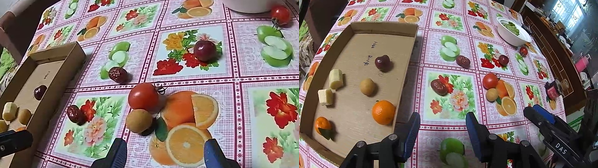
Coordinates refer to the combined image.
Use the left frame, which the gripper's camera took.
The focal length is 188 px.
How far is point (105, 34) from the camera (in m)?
0.37
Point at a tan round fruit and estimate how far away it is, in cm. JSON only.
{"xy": [139, 121], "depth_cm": 19.1}
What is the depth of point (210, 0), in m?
0.34
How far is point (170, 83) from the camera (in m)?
0.24
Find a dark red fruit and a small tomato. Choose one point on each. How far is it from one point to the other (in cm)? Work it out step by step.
Dark red fruit: pixel (204, 51), depth: about 22.8 cm
Small tomato: pixel (280, 14), depth: about 22.0 cm
Gap in the image plane: about 13.6 cm
Depth gap = 22.8 - 22.0 = 0.8 cm
Straight-line distance = sqrt(gap in the image plane^2 + depth gap^2) = sqrt(13.6^2 + 0.8^2) = 13.6 cm
